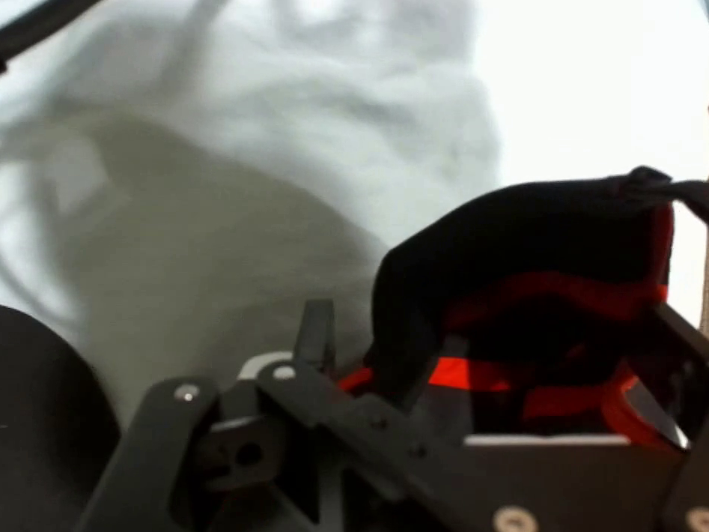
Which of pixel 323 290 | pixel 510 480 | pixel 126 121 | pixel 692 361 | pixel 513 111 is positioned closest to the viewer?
pixel 510 480

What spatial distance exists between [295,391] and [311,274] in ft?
0.57

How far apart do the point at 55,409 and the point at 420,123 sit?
0.22m

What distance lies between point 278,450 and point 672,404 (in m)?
0.10

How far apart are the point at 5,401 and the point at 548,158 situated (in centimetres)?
30.1

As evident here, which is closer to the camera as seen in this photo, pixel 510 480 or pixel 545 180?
pixel 510 480

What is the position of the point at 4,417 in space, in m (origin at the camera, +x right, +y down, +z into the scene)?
(-0.144, 0.063, 0.235)

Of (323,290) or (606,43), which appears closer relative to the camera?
(323,290)

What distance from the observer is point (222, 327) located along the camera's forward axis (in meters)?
0.27

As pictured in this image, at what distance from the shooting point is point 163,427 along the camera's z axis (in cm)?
10.0

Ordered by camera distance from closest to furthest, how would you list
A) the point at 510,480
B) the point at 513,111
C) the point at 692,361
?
1. the point at 510,480
2. the point at 692,361
3. the point at 513,111

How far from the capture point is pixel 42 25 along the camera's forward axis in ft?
0.80

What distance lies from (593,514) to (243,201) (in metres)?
0.22

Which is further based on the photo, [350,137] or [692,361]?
[350,137]

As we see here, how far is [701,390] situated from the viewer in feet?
0.41

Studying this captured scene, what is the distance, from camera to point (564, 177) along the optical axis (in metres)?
0.33

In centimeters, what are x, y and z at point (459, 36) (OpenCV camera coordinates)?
(5.9, -12.8, 30.5)

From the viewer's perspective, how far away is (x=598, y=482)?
0.282 ft

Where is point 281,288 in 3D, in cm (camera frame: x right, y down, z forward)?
(-3.7, 1.2, 27.9)

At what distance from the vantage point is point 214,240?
0.883 feet

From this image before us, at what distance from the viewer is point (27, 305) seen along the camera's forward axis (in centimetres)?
24.9

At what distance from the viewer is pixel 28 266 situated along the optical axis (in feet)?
0.81

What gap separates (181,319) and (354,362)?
8.9 cm
